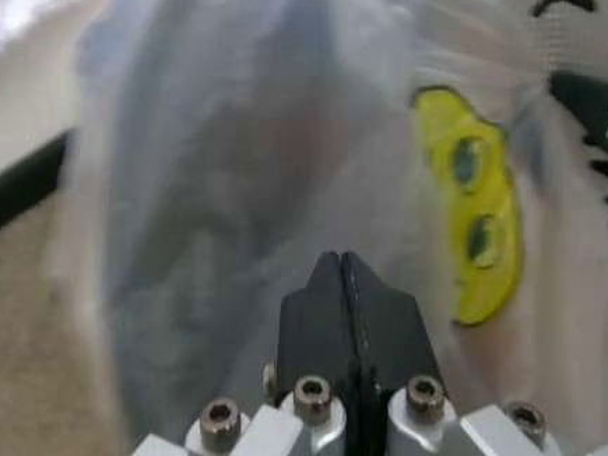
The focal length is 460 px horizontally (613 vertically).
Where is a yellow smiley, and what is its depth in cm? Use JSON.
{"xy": [463, 144], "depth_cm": 21.7}
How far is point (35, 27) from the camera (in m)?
0.350
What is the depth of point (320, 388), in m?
0.094
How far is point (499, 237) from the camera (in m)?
0.222
